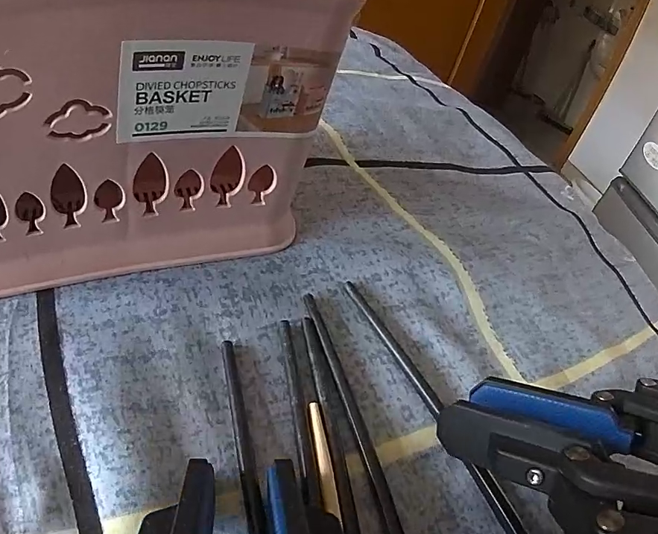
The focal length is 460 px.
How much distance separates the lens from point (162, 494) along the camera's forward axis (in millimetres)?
106

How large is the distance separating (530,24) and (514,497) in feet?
11.05

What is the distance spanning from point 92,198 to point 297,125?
0.07 m

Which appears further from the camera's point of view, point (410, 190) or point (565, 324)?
point (410, 190)

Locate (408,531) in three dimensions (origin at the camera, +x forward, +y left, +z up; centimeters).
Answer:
(12.1, -2.7, -7.8)

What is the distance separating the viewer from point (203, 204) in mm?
163

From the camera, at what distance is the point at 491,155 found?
339 millimetres

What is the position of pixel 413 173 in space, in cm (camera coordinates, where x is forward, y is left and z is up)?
(27.3, -5.2, 5.8)

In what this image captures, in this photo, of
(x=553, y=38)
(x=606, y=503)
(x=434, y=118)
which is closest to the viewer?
(x=606, y=503)

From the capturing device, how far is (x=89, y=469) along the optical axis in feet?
0.34

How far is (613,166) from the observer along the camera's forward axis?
7.570ft

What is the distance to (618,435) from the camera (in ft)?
0.38

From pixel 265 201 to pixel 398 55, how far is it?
391mm

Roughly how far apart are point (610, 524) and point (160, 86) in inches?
6.30

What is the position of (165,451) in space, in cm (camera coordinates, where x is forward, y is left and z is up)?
(11.6, 4.5, -5.2)

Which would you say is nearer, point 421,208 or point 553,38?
point 421,208

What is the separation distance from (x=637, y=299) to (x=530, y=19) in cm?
317.3

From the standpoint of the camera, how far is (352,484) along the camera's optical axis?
4.99 inches

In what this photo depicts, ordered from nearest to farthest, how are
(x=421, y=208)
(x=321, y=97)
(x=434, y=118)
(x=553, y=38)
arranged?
(x=321, y=97) → (x=421, y=208) → (x=434, y=118) → (x=553, y=38)

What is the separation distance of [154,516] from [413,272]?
149mm

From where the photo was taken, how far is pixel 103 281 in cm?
15.1

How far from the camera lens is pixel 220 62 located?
0.409 feet

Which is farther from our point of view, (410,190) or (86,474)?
(410,190)
